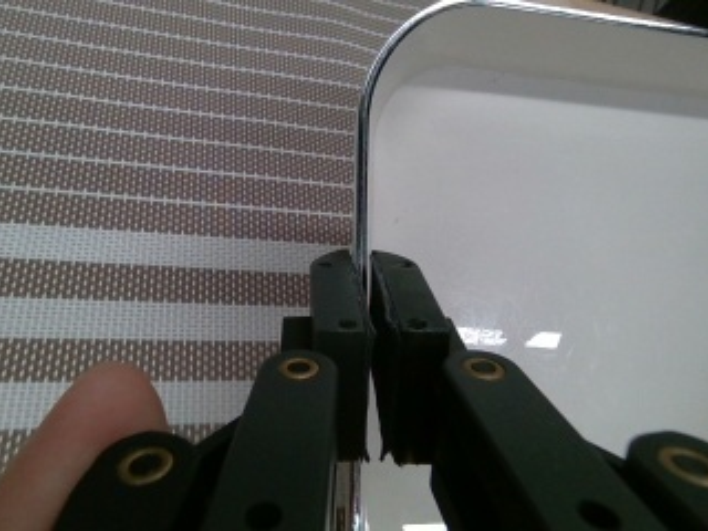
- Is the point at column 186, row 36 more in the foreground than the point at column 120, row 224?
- no
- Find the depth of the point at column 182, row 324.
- 133 mm
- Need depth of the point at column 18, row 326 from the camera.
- 118 mm
